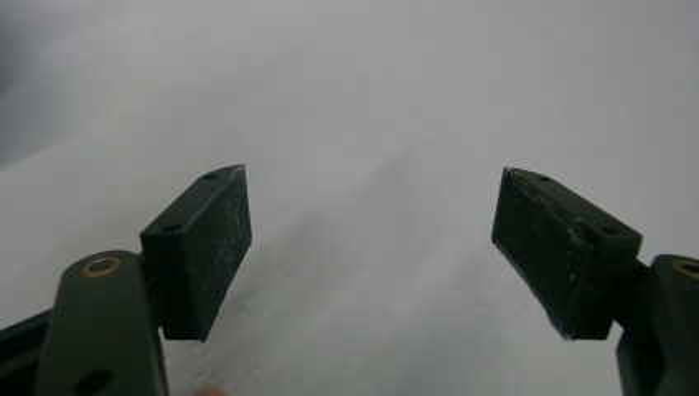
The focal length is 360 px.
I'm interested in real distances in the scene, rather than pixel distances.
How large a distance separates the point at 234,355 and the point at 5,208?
92 mm

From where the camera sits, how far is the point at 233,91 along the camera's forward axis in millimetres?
155

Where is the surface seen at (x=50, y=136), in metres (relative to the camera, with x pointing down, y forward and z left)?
(-0.023, 0.133, 0.112)

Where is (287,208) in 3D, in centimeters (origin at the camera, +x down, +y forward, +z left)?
(0.4, 13.8, 2.4)

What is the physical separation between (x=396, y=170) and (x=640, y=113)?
0.15m

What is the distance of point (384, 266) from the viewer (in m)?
0.14

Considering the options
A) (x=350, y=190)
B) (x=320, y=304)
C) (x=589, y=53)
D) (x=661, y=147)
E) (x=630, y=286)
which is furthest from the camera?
(x=589, y=53)

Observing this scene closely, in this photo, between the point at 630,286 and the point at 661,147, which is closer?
the point at 630,286

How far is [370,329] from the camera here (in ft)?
0.41

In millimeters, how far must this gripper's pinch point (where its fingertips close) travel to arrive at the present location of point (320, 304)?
48

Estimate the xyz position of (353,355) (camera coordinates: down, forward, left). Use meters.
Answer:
(0.053, 0.121, -0.001)

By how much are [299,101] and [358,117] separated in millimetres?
27

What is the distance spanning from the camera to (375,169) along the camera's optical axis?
0.15 metres

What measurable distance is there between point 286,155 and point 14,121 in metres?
0.10

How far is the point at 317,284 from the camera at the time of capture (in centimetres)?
12.9

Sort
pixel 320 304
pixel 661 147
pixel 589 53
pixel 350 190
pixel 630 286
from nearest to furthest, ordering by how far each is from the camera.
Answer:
pixel 630 286 → pixel 320 304 → pixel 350 190 → pixel 661 147 → pixel 589 53

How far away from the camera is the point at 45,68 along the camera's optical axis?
0.14 meters

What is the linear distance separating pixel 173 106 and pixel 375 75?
0.09 meters

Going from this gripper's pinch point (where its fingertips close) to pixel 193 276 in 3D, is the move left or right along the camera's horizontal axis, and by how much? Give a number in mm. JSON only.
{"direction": "left", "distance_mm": 37}

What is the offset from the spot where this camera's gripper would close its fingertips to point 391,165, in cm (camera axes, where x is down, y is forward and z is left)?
(-0.9, 4.7, -1.3)

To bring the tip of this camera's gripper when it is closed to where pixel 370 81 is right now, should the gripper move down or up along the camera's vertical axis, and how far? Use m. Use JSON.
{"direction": "up", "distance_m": 0.051}

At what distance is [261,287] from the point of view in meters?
0.12

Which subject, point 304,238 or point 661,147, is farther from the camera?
point 661,147

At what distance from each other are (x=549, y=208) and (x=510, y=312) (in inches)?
2.80

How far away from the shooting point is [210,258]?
3.20 inches

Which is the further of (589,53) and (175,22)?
(589,53)

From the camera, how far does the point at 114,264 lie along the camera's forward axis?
0.229 ft
